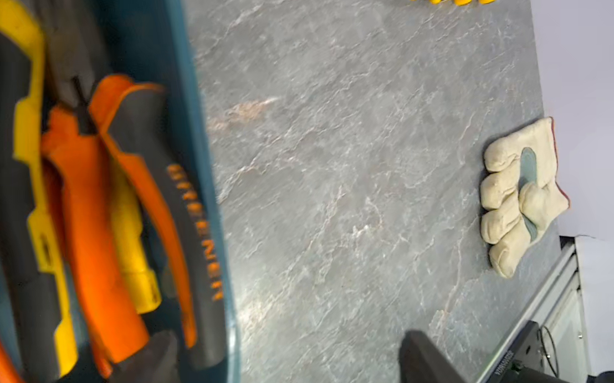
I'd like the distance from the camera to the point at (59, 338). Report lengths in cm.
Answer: About 12.3cm.
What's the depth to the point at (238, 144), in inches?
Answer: About 8.5in.
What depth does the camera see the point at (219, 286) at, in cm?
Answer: About 12.6cm.
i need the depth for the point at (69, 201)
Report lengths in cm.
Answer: About 12.9cm.
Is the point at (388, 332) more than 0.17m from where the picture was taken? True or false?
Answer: True.
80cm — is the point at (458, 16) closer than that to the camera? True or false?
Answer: True.
